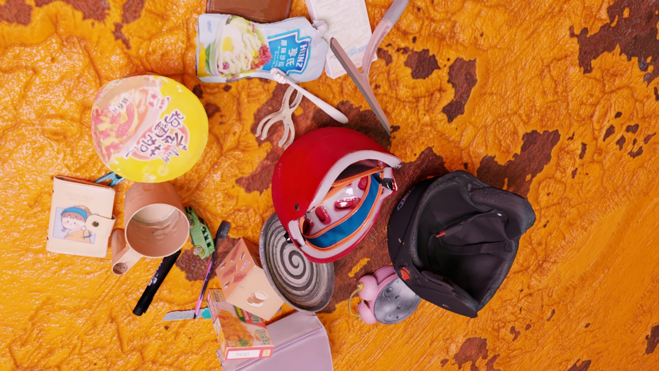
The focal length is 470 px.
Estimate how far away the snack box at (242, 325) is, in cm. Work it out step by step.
Opposite edges: (220, 289), (241, 359)
Actual span ≈ 12.1 cm
Span in the image = sqrt((241 - 220)^2 + (359 - 289)^2) = 73 px
Distance from the camera = focal length * actual span / span in the image = 470 * 12.1 / 73 = 77.9 cm
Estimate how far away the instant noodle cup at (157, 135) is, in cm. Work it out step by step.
Opposite edges: (91, 128), (208, 128)
Actual span ≈ 15.5 cm
Span in the image = 208 - 91 = 117 px
Distance from the camera = focal length * actual span / span in the image = 470 * 15.5 / 117 = 62.3 cm
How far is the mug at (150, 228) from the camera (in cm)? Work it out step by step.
Opposite edges: (134, 183), (134, 265)
Actual span ≈ 11.8 cm
Span in the image = 265 - 183 = 82 px
Distance from the camera = focal length * actual span / span in the image = 470 * 11.8 / 82 = 67.6 cm
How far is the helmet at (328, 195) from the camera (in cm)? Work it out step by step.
Opposite edges: (369, 136), (295, 246)
Actual span ≈ 21.3 cm
Span in the image = sqrt((369 - 295)^2 + (246 - 136)^2) = 133 px
Distance from the camera = focal length * actual span / span in the image = 470 * 21.3 / 133 = 75.3 cm
